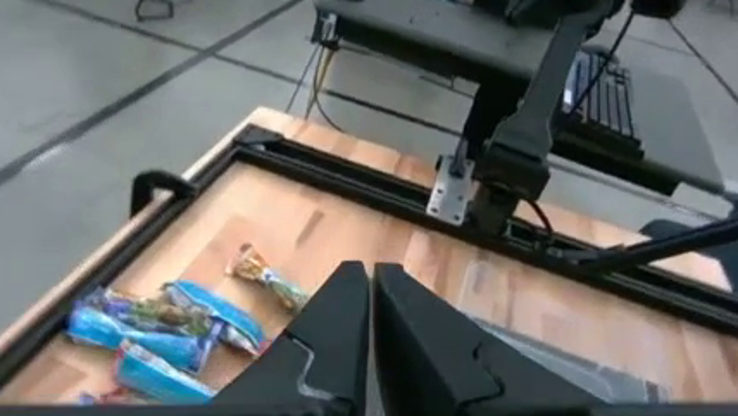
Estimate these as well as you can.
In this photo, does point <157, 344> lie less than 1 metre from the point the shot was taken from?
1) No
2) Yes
2)
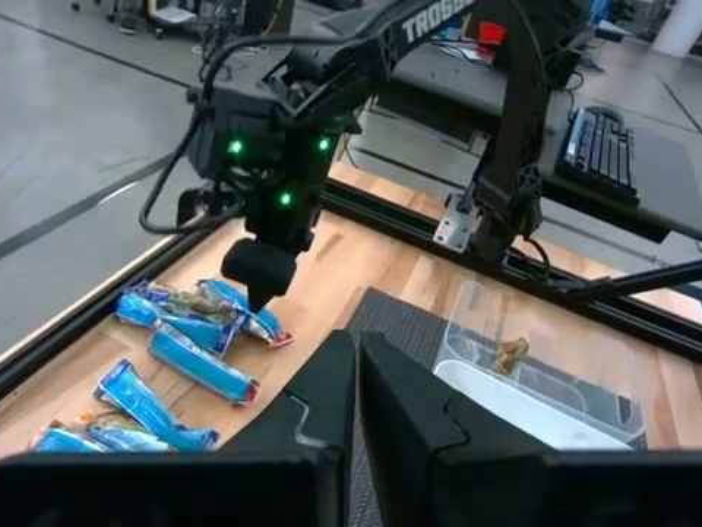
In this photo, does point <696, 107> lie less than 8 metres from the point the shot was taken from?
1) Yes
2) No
1)
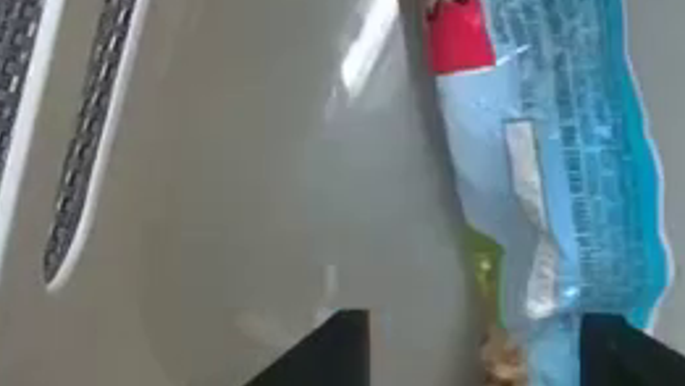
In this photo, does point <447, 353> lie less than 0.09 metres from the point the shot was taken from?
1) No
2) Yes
1)
